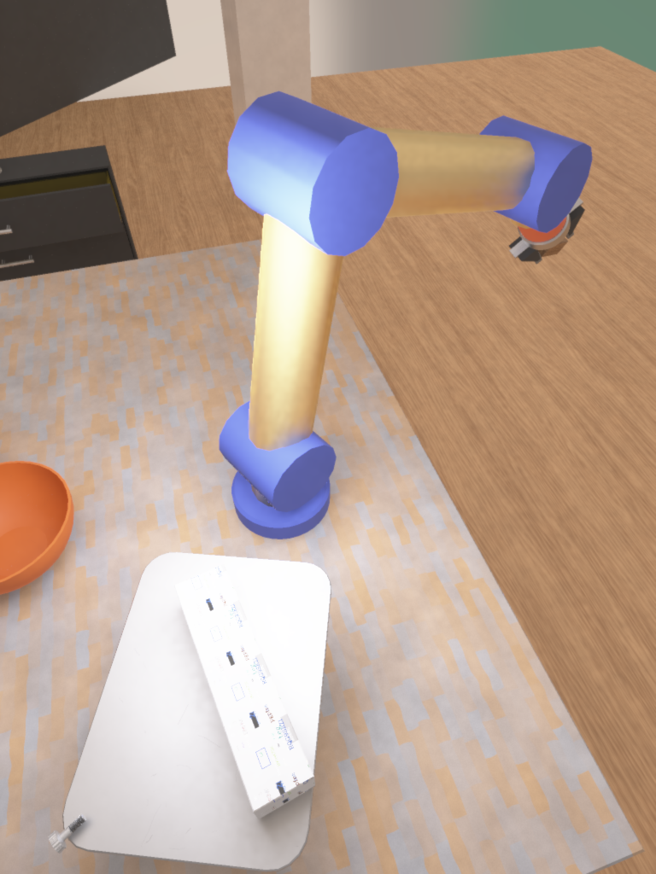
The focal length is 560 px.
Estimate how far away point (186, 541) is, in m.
0.699
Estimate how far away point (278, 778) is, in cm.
39.5
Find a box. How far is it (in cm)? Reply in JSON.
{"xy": [244, 693], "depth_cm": 43.3}
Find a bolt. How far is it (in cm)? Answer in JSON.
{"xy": [67, 832], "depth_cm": 39.7}
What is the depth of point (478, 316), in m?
2.403
